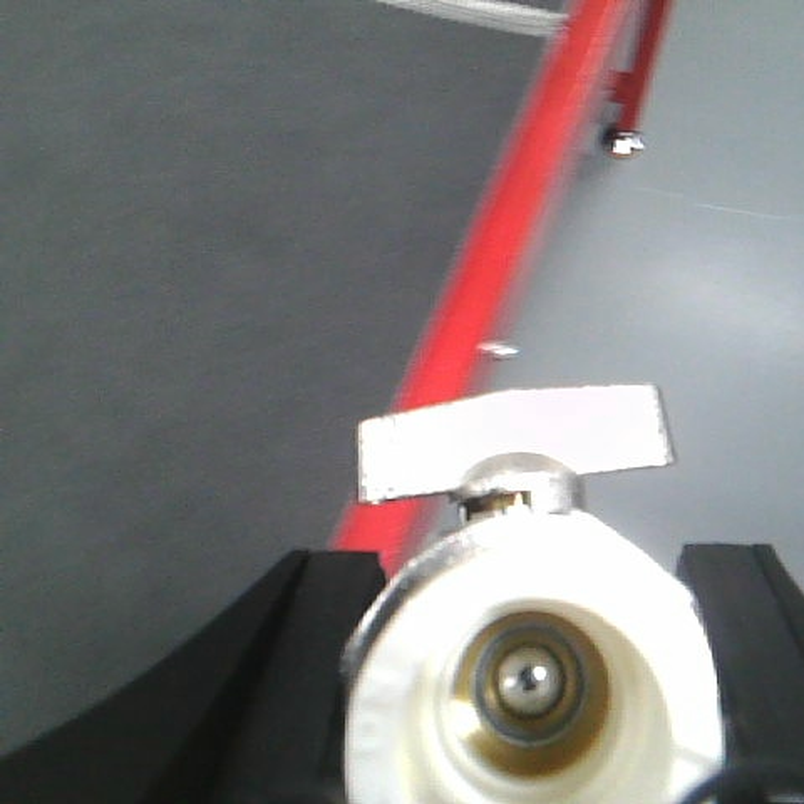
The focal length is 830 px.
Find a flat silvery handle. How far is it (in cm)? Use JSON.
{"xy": [515, 443], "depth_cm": 12.7}
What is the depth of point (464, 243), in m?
0.571
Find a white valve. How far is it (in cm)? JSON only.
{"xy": [533, 672], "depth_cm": 10.2}
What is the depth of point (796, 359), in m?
1.474
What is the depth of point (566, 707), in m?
0.101
